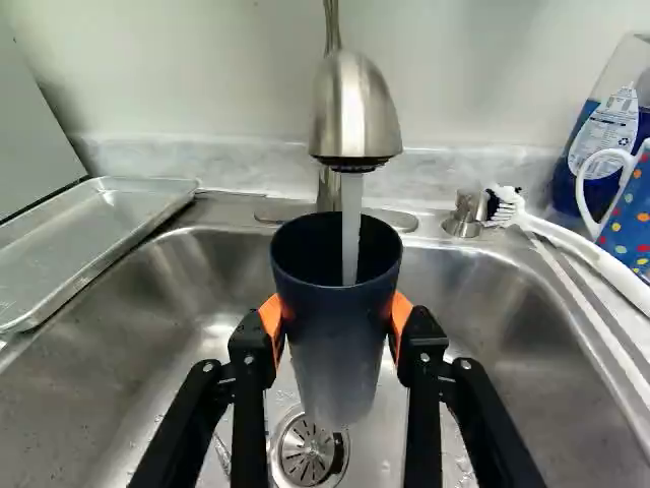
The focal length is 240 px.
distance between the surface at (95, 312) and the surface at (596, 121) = 650 mm
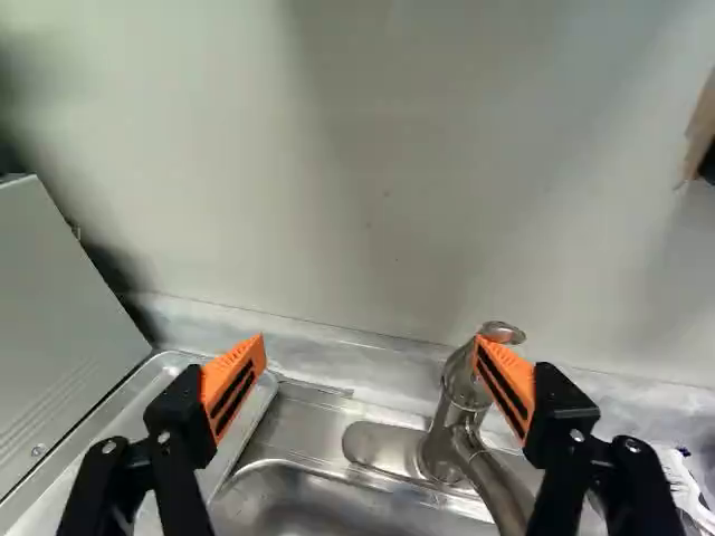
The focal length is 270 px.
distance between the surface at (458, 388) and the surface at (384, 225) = 176 mm
